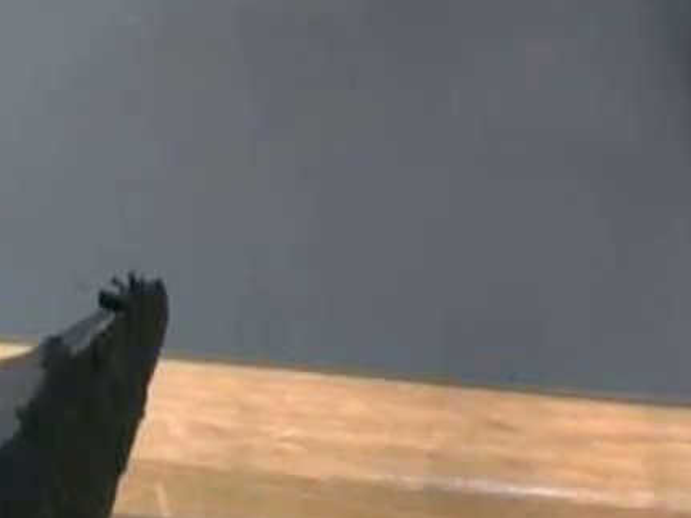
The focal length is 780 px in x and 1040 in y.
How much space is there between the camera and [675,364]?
19.4cm

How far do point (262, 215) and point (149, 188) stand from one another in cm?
4.1

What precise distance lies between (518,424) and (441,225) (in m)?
0.06

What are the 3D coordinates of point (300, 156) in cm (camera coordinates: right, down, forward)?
(-1.4, -2.5, 25.9)

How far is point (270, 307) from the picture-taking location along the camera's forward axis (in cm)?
22.3

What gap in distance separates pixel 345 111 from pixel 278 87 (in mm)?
28

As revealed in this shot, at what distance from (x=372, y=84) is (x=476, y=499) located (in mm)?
132

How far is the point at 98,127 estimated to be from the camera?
283 millimetres

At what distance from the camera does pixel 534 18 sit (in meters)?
0.29

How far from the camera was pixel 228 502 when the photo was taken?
0.20 m

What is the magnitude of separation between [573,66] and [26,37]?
212mm

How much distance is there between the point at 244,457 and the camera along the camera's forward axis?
0.20m

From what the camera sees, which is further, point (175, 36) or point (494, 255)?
point (175, 36)

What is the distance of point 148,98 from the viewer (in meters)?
0.29

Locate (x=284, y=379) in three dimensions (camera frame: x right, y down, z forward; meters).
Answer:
(-0.016, 0.024, 0.207)

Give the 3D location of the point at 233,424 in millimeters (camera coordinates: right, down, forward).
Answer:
(-28, 32, 201)

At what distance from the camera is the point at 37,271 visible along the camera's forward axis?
0.25 m

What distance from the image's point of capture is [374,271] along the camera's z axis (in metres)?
0.23

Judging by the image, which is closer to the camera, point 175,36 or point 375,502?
point 375,502

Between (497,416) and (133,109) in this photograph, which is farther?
(133,109)

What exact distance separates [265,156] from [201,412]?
79 millimetres
